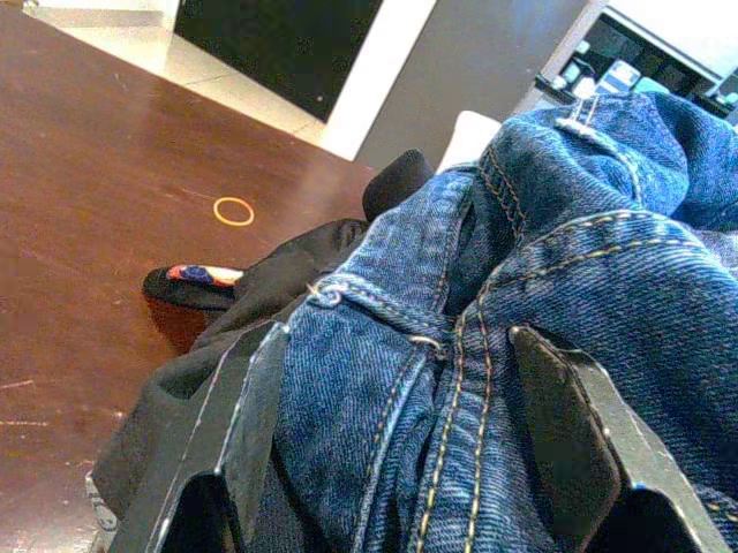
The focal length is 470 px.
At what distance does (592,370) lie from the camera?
0.275ft

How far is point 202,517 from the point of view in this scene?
0.223 feet

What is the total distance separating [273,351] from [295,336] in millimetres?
31

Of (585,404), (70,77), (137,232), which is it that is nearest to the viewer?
(585,404)

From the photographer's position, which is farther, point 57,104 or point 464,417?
point 57,104

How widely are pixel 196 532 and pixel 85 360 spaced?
25.6 centimetres

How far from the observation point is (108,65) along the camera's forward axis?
1.868ft

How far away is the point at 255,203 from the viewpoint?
502 mm

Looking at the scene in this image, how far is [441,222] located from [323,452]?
0.087 metres

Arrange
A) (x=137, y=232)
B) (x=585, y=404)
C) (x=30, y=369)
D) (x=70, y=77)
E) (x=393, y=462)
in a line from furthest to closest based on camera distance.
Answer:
(x=70, y=77) → (x=137, y=232) → (x=30, y=369) → (x=393, y=462) → (x=585, y=404)

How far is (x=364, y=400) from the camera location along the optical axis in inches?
4.42

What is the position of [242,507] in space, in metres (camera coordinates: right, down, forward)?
(-0.021, 0.037, 0.073)

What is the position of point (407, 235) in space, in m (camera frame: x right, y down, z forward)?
(0.011, -0.013, 0.162)

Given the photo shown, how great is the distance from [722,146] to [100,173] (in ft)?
1.455

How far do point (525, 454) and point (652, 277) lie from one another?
0.151 feet

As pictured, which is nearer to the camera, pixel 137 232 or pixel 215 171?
pixel 137 232

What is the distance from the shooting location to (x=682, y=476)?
0.066 metres

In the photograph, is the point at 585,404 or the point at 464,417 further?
the point at 464,417

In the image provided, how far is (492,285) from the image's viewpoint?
124 mm

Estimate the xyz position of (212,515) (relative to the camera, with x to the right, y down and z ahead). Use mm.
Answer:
(-24, 35, 68)

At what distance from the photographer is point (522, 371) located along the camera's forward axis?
0.347 feet

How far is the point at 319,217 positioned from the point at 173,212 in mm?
170

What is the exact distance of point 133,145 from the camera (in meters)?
0.467
